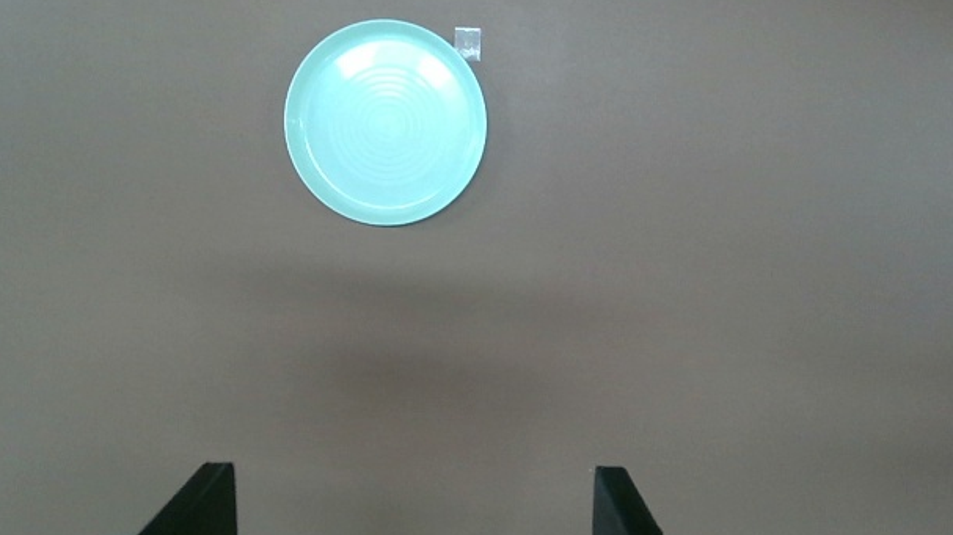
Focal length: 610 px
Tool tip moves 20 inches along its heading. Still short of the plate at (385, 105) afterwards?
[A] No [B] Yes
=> A
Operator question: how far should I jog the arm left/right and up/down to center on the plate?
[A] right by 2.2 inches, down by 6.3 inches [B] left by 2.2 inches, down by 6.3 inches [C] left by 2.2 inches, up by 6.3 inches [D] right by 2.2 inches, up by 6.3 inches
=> C
